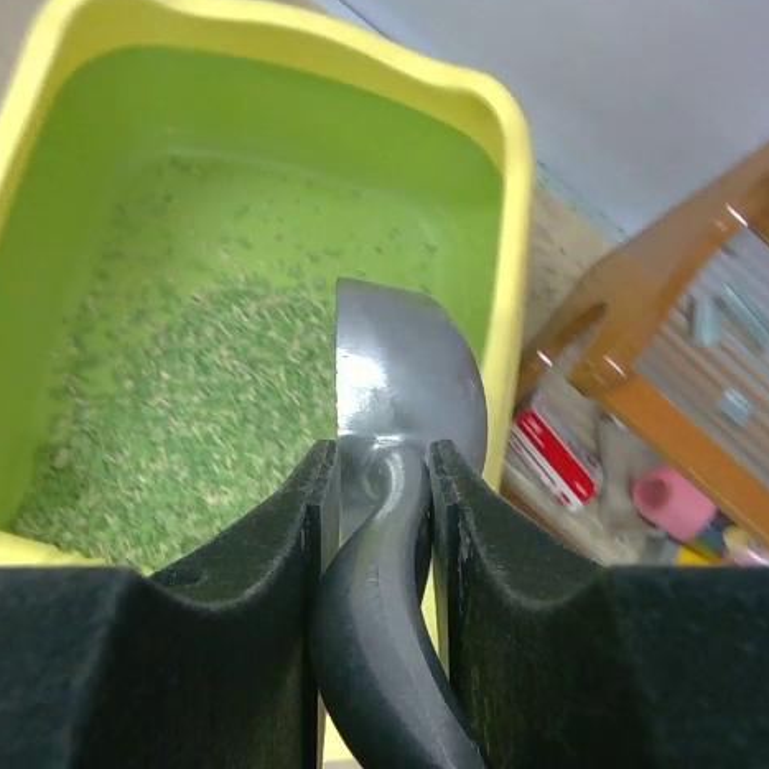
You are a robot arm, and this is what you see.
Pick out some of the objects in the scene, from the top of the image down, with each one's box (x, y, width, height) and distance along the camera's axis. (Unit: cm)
1. red and white box: [509, 395, 94, 117]; 40.2 cm
2. pink cup: [632, 466, 84, 77]; 41.1 cm

